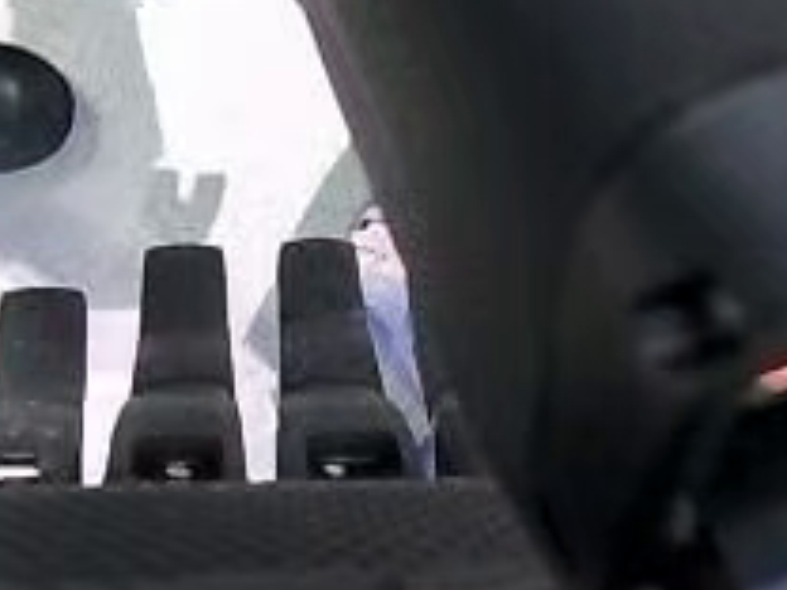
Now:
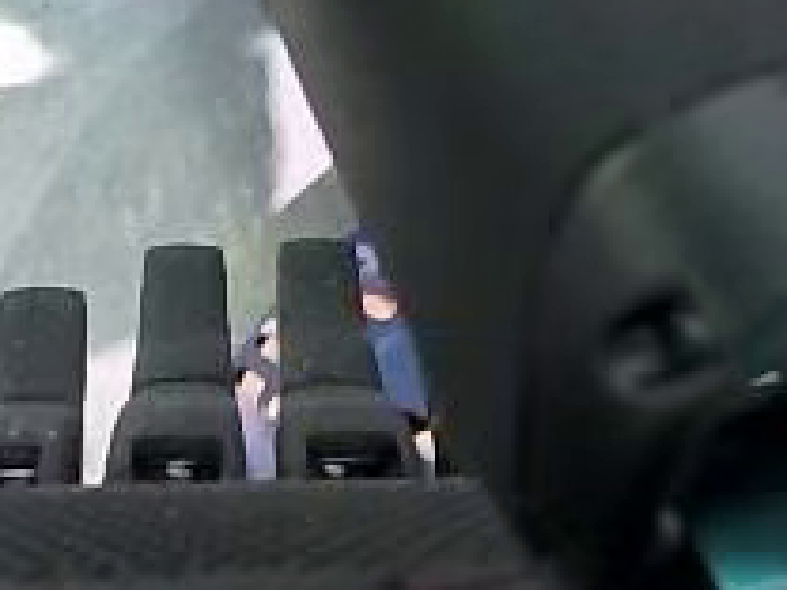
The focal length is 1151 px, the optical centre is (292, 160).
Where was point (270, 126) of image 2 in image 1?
hidden
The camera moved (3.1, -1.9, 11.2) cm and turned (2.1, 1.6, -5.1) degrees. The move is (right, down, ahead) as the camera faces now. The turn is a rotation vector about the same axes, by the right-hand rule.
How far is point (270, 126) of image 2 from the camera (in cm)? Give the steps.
Same point in image 1: hidden, so can't triangulate
Depth: about 55.2 cm
